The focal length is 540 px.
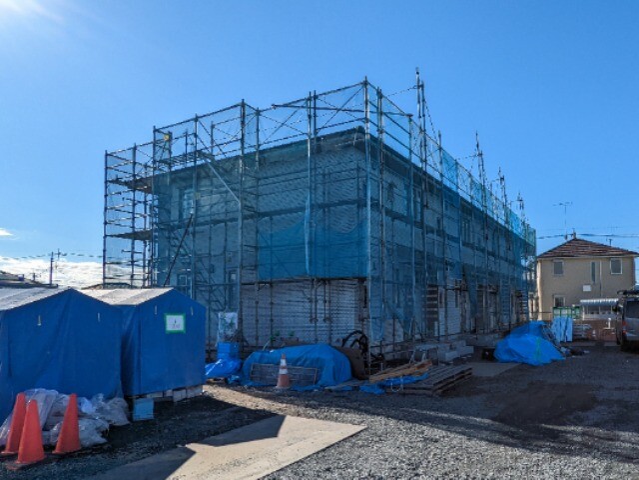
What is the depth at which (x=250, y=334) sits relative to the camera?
56.6 ft

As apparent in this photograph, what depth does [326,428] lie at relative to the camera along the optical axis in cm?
768

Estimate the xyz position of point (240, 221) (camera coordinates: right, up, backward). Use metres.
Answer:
(-2.36, 0.55, -16.05)

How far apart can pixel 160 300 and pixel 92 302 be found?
1.43m

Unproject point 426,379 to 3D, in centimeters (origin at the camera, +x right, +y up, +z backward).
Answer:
(227, -294, -1143)

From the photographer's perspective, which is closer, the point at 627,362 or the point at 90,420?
the point at 90,420

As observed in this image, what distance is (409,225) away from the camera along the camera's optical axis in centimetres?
1808

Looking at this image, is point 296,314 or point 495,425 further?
point 296,314

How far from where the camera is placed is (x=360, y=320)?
14.8m

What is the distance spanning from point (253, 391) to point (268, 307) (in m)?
5.94

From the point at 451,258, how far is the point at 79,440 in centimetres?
1737

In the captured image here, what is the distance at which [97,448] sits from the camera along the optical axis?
689 centimetres

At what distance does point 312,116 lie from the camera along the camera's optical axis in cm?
1589

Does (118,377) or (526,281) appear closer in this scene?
(118,377)

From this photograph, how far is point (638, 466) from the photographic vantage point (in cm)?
584

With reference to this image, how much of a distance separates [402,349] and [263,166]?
7603 mm

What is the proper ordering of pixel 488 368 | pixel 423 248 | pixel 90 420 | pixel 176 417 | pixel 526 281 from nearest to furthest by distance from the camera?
pixel 90 420
pixel 176 417
pixel 488 368
pixel 423 248
pixel 526 281

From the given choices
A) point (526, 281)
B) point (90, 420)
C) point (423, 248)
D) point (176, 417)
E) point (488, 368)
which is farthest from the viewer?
point (526, 281)

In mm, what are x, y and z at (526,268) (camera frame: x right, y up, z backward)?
(13168, -1809, -34375)

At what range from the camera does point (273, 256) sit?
16.8 metres

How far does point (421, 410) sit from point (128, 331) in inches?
207

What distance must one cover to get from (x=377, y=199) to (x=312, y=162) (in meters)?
2.32

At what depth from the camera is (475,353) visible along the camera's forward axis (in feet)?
63.1
